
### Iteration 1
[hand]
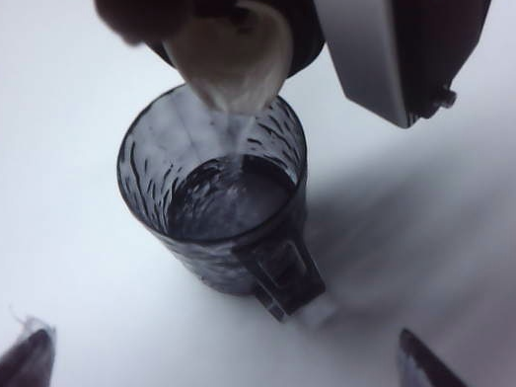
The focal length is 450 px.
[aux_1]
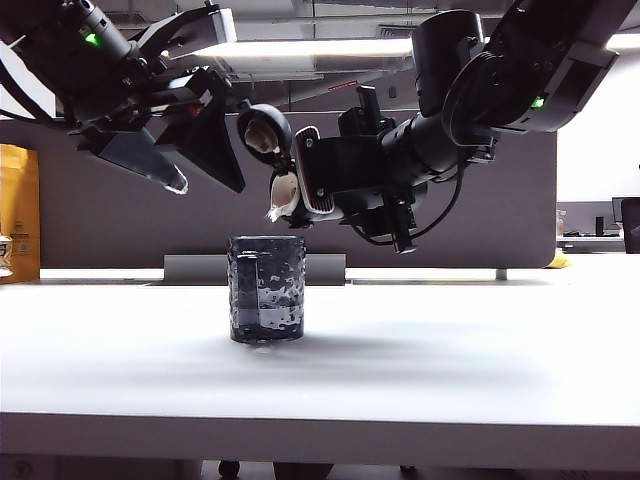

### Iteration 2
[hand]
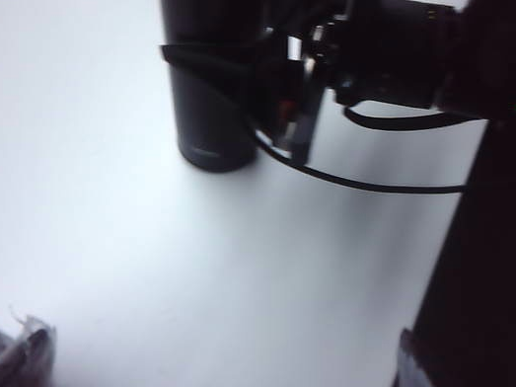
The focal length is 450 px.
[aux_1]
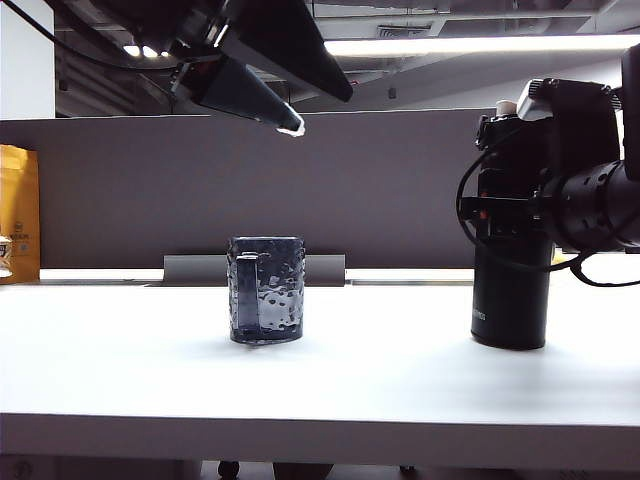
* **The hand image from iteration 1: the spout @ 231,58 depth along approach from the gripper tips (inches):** 2.7
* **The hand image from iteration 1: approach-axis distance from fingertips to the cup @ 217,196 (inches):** 6.0
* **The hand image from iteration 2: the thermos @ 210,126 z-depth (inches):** 12.1
